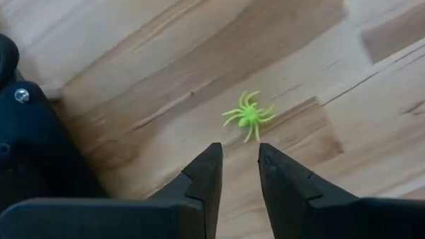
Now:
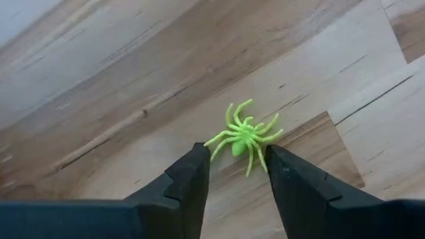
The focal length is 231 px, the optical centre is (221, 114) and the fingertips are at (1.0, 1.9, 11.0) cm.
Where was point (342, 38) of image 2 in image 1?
[325, 47]
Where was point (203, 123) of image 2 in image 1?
[226, 103]
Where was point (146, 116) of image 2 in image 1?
[193, 96]
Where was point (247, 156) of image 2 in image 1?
[248, 128]
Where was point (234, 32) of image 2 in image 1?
[251, 43]
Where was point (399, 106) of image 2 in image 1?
[367, 93]
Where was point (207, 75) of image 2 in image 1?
[234, 70]
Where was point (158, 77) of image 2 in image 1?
[202, 71]
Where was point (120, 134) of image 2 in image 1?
[175, 107]
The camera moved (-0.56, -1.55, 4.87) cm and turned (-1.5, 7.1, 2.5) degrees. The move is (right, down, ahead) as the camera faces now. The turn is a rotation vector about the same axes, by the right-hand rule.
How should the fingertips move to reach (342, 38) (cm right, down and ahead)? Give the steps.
In image 1: (325, 47)
Lens distortion: small
Without the rotation = (325, 47) rotated by (1.5, -7.1, -2.5) degrees = (290, 40)
Parallax in x = 290 - 342 = -52 px
Pixels from centre = 290 - 221 = 69 px
Depth = (focal length × move right - pixels from centre × move ahead) / parallax = (231 × (-0.56) - 69 × 4.87) / (-52) = (-129.36 - 336.03) / (-52) = -465.39 / (-52) = 8.9 cm
Right of the camera = (x - centre x) × depth / focal length = (342 - 221) × 8.9 / 231 = 4.7 cm
Down from the camera = (y - centre y) × depth / focal length = (38 - 114) × 8.9 / 231 = -2.9 cm
From the fingertips = (right, down, depth) - fingertips = (4.7, -2.9, 8.9) - (1.0, 1.9, 11.0) = (3.7, -4.8, -2.1) cm
If I closed now, would that point be between the fingertips? no
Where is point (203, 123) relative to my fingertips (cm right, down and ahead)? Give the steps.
In image 1: (226, 103)
Lens distortion: small
Without the rotation = (226, 103) rotated by (1.5, -7.1, -2.5) degrees = (197, 97)
Parallax in y = 97 - 123 = -26 px
Pixels from centre = 97 - 114 = -17 px
Depth = (focal length × move down - pixels from centre × move ahead) / parallax = (231 × (-1.55) - (-17) × 4.87) / (-26) = (-358.05 - (-82.79)) / (-26) = -275.26 / (-26) = 10.6 cm
Right of the camera = (x - centre x) × depth / focal length = (203 - 221) × 10.6 / 231 = -0.8 cm
Down from the camera = (y - centre y) × depth / focal length = (123 - 114) × 10.6 / 231 = 0.4 cm
From the fingertips = (right, down, depth) - fingertips = (-0.8, 0.4, 10.6) - (1.0, 1.9, 11.0) = (-1.8, -1.5, -0.4) cm
If I closed now, would that point be between the fingertips? maybe
